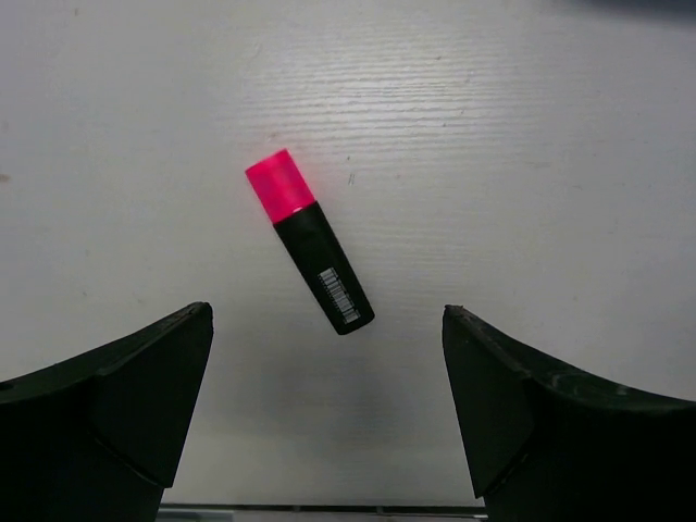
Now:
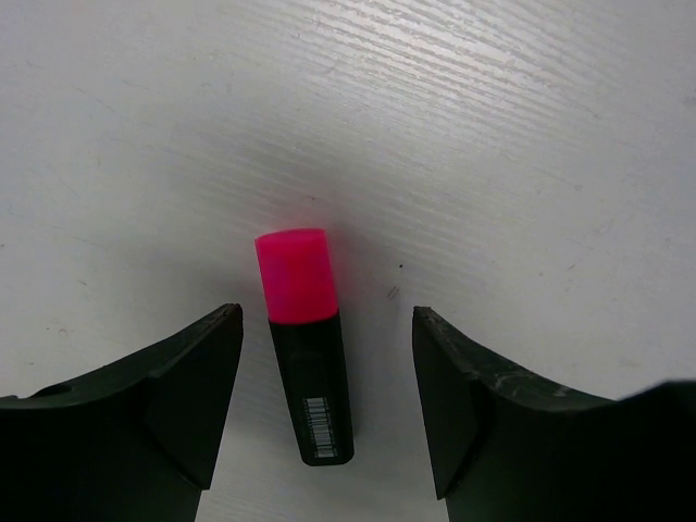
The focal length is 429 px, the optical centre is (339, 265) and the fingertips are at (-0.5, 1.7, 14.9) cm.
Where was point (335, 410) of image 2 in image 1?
[344, 276]
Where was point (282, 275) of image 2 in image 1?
[268, 186]
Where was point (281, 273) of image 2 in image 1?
[267, 184]
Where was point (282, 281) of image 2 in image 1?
[270, 189]
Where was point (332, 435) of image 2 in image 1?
[349, 299]
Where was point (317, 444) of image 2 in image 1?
[341, 311]
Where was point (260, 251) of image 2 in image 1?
[250, 177]
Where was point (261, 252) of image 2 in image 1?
[250, 177]
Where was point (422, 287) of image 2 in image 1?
[369, 168]
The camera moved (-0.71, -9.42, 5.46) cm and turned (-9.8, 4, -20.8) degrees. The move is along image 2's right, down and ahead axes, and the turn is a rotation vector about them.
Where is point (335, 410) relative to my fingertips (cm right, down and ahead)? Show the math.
Same point in image 1: (344, 276)
Lens distortion: small
With the camera's turn undone = (344, 276) rotated by (9.8, -4, 20.8) degrees = (324, 199)
Parallax in y = 199 - 410 = -211 px
Pixels from centre = 199 - 265 = -66 px
Depth = (focal length × move down - pixels from centre × move ahead) / parallax = (429 × (-9.42) - (-66) × 5.46) / (-211) = (-4041.18 - (-360.36)) / (-211) = -3680.82 / (-211) = 17.4 cm
Right of the camera = (x - centre x) × depth / focal length = (335 - 339) × 17.4 / 429 = -0.2 cm
Down from the camera = (y - centre y) × depth / focal length = (410 - 265) × 17.4 / 429 = 5.9 cm
From the fingertips = (right, down, depth) - fingertips = (-0.2, 5.9, 17.4) - (-0.5, 1.7, 14.9) = (0.3, 4.2, 2.5) cm
If I closed now, would that point be between the fingertips? no
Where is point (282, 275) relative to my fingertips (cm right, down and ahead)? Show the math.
Same point in image 1: (268, 186)
Lens distortion: small
With the camera's turn undone = (268, 186) rotated by (9.8, -4, 20.8) degrees = (282, 79)
Parallax in y = 79 - 275 = -196 px
Pixels from centre = 79 - 265 = -186 px
Depth = (focal length × move down - pixels from centre × move ahead) / parallax = (429 × (-9.42) - (-186) × 5.46) / (-196) = (-4041.18 - (-1015.56)) / (-196) = -3025.62 / (-196) = 15.4 cm
Right of the camera = (x - centre x) × depth / focal length = (282 - 339) × 15.4 / 429 = -2.0 cm
Down from the camera = (y - centre y) × depth / focal length = (275 - 265) × 15.4 / 429 = 0.4 cm
From the fingertips = (right, down, depth) - fingertips = (-2.0, 0.4, 15.4) - (-0.5, 1.7, 14.9) = (-1.5, -1.3, 0.5) cm
If I closed now, would that point be between the fingertips? maybe
